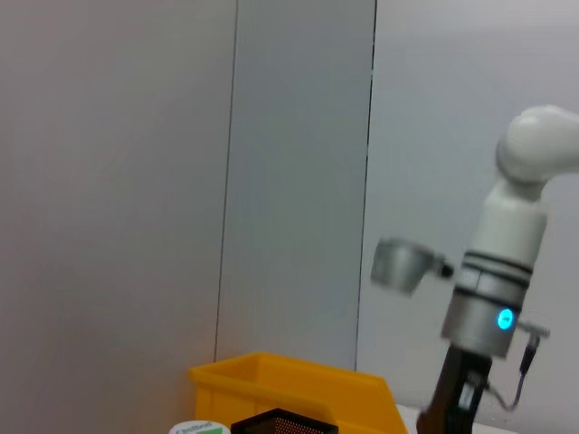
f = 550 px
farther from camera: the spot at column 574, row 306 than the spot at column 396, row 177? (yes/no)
No
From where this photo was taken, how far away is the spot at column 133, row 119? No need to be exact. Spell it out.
Fifty-seven centimetres
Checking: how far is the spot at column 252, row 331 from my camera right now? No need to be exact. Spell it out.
Seventy-seven centimetres
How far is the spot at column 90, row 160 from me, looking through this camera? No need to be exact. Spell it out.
Fifty-three centimetres
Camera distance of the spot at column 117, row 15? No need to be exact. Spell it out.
Fifty-five centimetres
